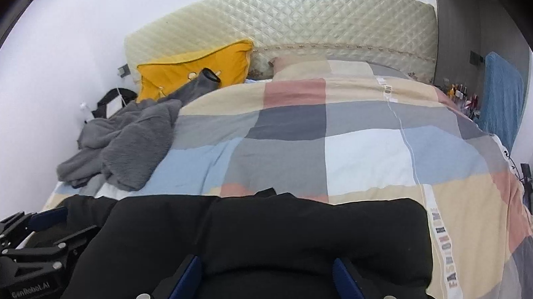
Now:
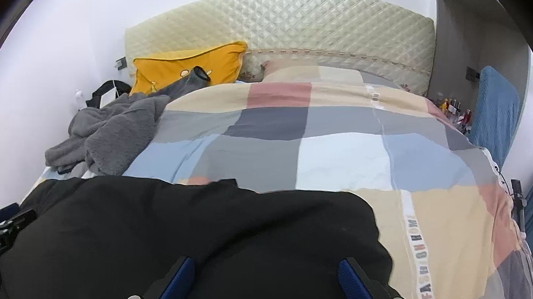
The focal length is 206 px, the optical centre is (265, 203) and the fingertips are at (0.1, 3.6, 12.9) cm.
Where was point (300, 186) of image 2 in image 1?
[330, 187]
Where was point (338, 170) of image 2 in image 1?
[364, 168]
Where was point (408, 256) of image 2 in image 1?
[435, 248]
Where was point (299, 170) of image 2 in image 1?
[328, 170]
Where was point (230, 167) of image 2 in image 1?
[261, 172]
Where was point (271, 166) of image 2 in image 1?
[300, 168]
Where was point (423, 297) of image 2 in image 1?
[450, 285]
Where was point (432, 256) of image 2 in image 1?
[455, 246]
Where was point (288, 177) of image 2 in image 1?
[319, 178]
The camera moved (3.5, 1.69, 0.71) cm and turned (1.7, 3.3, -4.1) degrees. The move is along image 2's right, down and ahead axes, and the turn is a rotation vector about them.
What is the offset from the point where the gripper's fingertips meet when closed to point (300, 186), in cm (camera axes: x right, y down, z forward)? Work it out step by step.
In image 1: (330, 187)
Lens distortion: too large to triangulate
Estimated depth ≈ 32.9 cm
Right of the camera = (x - centre x) · depth / focal length = (300 - 265) · 32.9 / 206 = 5.6 cm
Down from the camera = (y - centre y) · depth / focal length = (186 - 203) · 32.9 / 206 = -2.7 cm
From the fingertips = (right, down, depth) - fingertips = (5.6, -2.7, 32.9) - (0.1, 3.6, 12.9) = (5.5, -6.3, 20.0) cm
Would the fingertips close on that exact spot? no
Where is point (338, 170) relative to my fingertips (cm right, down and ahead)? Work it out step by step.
In image 1: (364, 168)
Lens distortion: too large to triangulate
Estimated depth ≈ 34.1 cm
Right of the camera ≈ 12.8 cm
Down from the camera ≈ -5.7 cm
From the fingertips = (right, down, depth) - fingertips = (12.8, -5.7, 34.1) - (0.1, 3.6, 12.9) = (12.7, -9.3, 21.2) cm
Would the fingertips close on that exact spot? no
